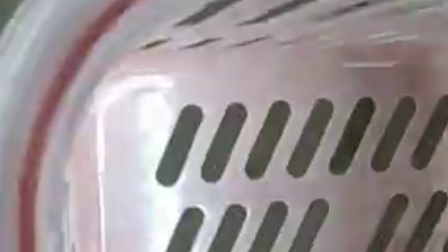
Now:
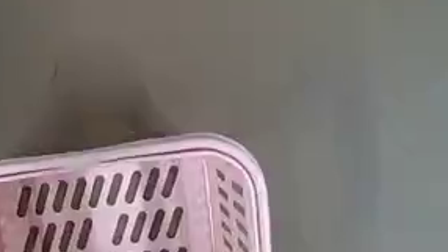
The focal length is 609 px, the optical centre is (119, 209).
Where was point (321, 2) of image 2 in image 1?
out of view
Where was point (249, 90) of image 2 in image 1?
out of view
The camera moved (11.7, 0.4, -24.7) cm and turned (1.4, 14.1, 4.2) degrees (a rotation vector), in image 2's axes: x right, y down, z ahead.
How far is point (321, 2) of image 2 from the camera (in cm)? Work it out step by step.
Match in image 1: out of view, so can't triangulate
Depth by eye ≈ 55.3 cm
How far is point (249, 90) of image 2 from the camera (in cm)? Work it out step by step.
Match in image 1: out of view, so can't triangulate
Depth by eye ≈ 57.3 cm
